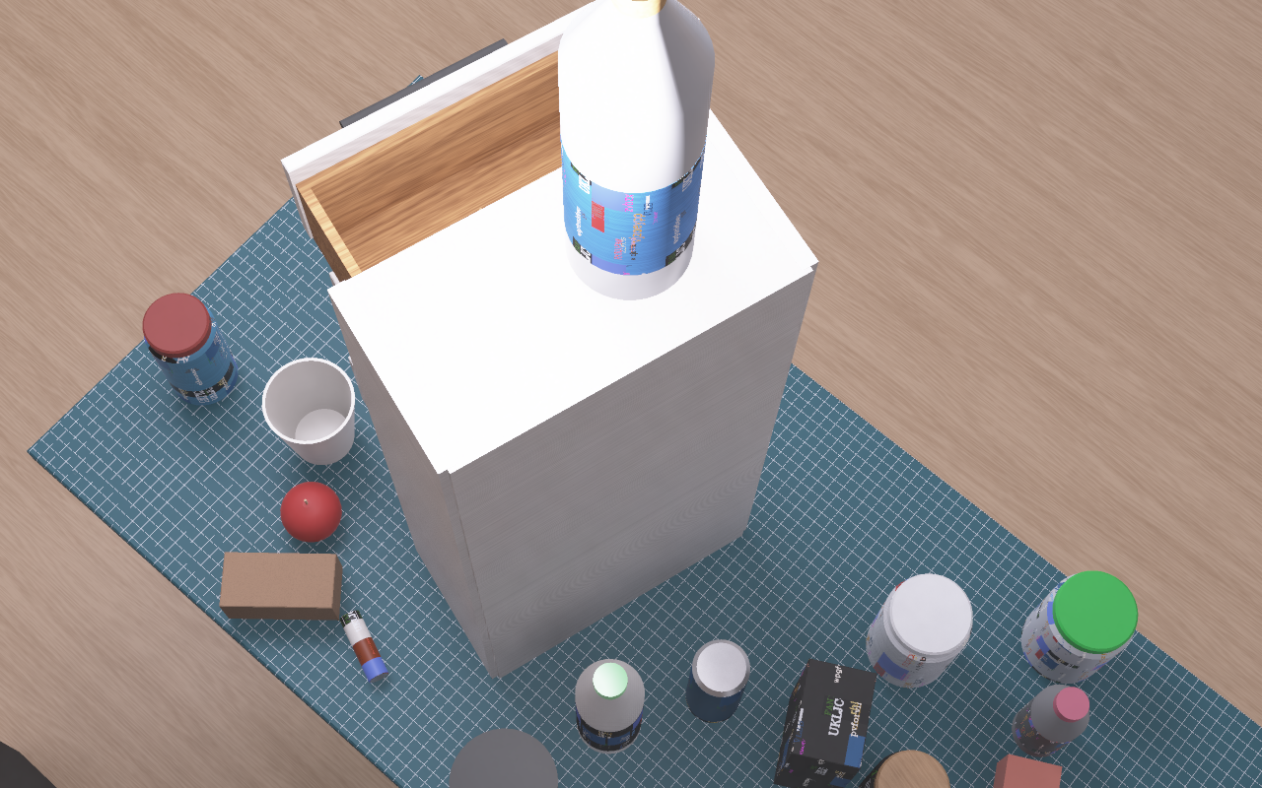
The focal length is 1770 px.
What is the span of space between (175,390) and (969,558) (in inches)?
32.49

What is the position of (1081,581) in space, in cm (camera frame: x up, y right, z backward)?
(-17.4, 41.7, -163.8)

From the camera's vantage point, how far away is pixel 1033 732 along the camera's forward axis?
1652mm

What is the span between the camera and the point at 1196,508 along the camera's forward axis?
8.180ft

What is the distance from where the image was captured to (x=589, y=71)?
3.160ft

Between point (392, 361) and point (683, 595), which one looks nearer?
point (392, 361)

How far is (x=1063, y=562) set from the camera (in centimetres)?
246.1

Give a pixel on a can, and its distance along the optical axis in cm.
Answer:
[717,681], 159.8 cm

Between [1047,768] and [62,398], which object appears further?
[62,398]

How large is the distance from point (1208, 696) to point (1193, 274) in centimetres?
104.3

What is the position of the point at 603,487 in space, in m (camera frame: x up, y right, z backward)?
(-0.072, -0.021, -1.365)

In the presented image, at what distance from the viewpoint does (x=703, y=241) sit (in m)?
1.207

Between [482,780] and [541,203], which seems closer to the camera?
[541,203]

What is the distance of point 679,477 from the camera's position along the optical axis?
1464mm

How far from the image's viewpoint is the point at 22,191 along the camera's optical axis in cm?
264.0

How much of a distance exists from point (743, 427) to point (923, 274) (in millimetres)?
1239

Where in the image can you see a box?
(281, 586)

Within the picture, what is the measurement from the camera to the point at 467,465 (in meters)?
1.149

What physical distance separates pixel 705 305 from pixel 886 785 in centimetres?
57.9
